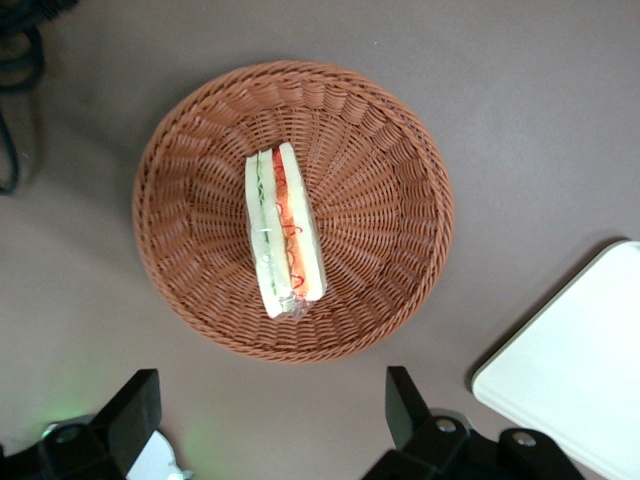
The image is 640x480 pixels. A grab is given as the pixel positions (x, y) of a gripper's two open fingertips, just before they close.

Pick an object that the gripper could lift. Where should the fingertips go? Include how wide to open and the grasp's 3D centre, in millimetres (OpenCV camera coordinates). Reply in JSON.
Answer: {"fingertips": [[238, 266], [332, 237]], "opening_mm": 84, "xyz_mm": [-32, 6, 326]}

